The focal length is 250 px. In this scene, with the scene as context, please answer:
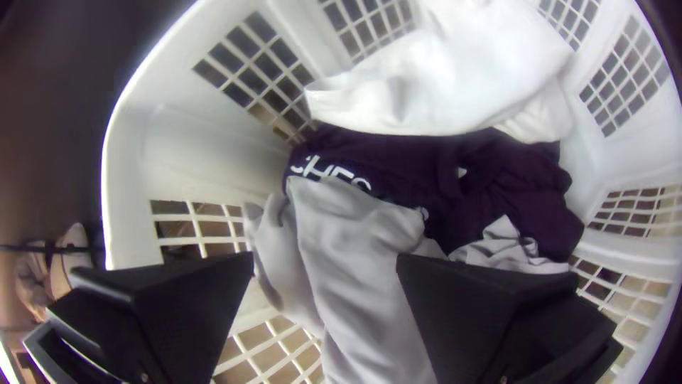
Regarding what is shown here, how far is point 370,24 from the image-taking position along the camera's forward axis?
0.220m

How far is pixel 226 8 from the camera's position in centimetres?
14.2

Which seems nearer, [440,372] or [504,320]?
[504,320]

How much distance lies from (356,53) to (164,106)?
0.207 m

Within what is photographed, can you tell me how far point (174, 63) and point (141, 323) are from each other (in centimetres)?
19.6

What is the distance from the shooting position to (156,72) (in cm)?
14.8

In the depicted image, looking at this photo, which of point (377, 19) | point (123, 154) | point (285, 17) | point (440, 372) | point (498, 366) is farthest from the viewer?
point (377, 19)

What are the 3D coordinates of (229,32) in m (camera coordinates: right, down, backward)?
(-0.078, -0.136, -0.159)

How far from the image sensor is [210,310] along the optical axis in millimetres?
69

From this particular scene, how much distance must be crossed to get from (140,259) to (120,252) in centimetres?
1.5

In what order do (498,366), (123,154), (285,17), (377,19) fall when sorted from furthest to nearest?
1. (377,19)
2. (285,17)
3. (123,154)
4. (498,366)

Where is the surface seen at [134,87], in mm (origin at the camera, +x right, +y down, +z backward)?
(-160, -93, -145)

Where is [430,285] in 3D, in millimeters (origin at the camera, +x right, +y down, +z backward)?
(39, 32, -78)

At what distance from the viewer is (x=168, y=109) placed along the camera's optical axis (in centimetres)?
17.0

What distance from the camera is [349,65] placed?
0.248m

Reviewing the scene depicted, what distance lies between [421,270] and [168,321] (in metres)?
0.086

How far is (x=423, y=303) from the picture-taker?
8.3cm

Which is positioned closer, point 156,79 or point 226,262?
point 226,262

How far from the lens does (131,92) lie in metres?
0.146

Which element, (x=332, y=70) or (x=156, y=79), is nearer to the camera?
(x=156, y=79)

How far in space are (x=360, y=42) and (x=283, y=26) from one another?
3.85 inches

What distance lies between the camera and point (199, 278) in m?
0.064
